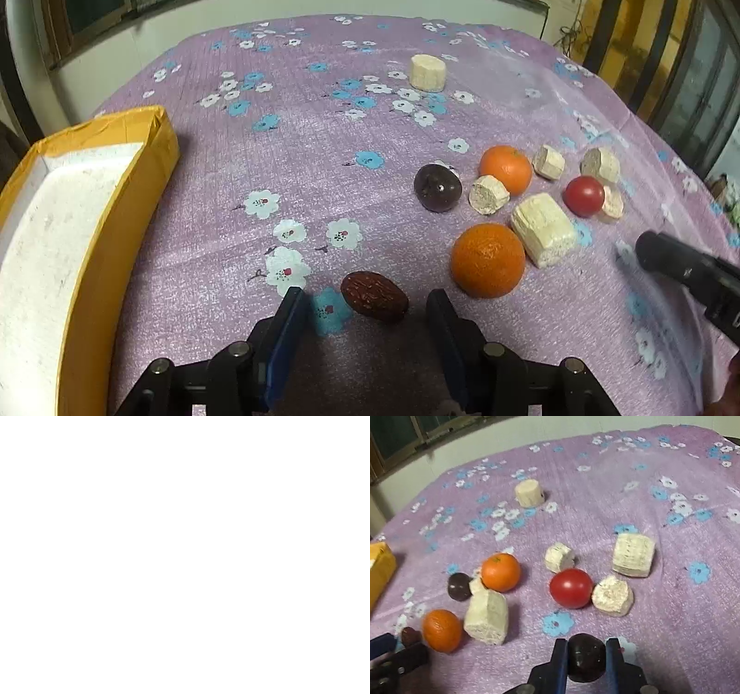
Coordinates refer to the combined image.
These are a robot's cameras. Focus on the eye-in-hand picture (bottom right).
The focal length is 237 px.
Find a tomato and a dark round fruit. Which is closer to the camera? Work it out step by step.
Tomato: pixel (570, 588), depth ≈ 16.1 cm
Dark round fruit: pixel (586, 659), depth ≈ 11.3 cm
Comparison: 11.3 < 16.1
Answer: dark round fruit
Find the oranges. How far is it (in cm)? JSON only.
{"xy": [442, 630], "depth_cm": 15.0}
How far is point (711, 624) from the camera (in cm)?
14.0
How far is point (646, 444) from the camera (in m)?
0.383
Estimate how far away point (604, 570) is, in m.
0.192
